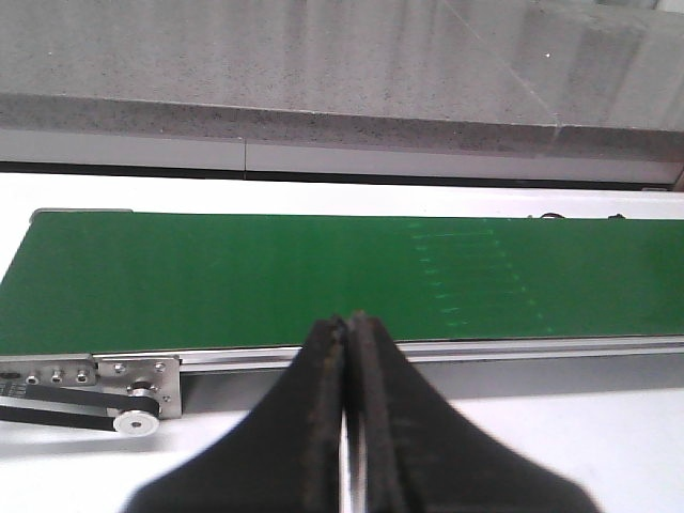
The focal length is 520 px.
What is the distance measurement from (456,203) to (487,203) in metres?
0.041

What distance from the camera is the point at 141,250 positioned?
41.6 cm

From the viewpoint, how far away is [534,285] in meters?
0.435

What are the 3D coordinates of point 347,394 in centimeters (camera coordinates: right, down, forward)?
(0.1, 3.4, 11.1)

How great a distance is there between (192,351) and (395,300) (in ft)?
0.503

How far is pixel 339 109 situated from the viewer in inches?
23.40

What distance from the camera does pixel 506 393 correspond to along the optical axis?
17.18 inches

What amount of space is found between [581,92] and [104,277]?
644mm

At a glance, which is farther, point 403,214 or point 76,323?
point 403,214

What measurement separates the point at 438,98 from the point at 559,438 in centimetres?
41.0

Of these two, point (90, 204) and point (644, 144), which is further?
point (644, 144)

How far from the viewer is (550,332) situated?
39.5 cm

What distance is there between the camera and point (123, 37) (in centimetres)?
68.2

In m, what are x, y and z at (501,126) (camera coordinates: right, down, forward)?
(0.188, -0.126, 0.622)

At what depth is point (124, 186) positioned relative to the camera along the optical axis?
23.32 inches

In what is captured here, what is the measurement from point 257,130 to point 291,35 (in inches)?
9.81

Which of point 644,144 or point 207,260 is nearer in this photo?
point 207,260

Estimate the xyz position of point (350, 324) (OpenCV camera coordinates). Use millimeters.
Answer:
(2, 21, 118)

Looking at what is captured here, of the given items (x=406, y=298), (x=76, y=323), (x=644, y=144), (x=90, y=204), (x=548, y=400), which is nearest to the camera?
(x=76, y=323)

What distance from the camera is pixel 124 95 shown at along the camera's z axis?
55.6 cm

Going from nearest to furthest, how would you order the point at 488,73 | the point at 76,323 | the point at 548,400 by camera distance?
the point at 76,323, the point at 548,400, the point at 488,73

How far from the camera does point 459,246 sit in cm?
46.6

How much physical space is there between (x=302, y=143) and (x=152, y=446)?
364 millimetres
